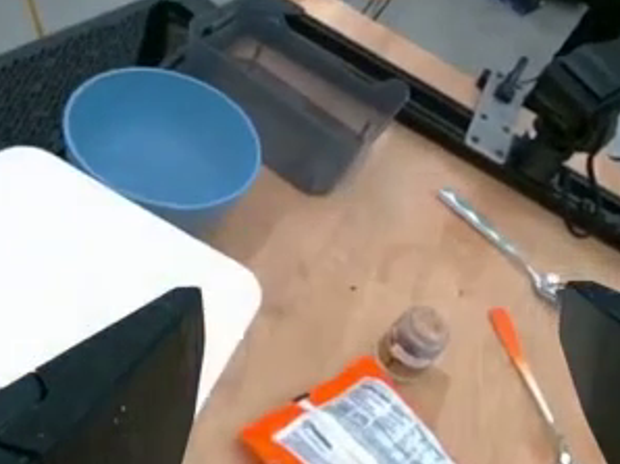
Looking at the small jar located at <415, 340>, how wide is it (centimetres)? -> 5.6 centimetres
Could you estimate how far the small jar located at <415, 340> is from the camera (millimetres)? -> 493 millimetres
